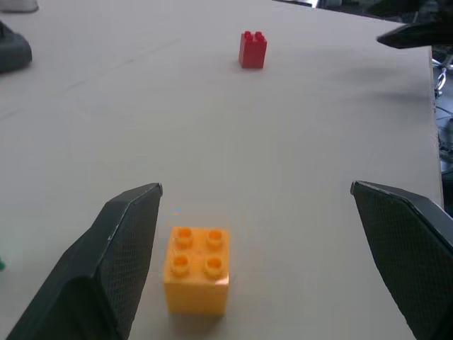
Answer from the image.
1. how wide the yellow-orange cube is?
1: 0.030m
2: 0.010m
3: 0.017m
4: 0.052m
1
2. What's the camera's distance to the yellow-orange cube?
1: 0.227m
2: 0.131m
3: 0.075m
4: 0.043m
2
3. The yellow-orange cube length?
1: 0.333m
2: 0.043m
3: 0.085m
4: 0.169m
2
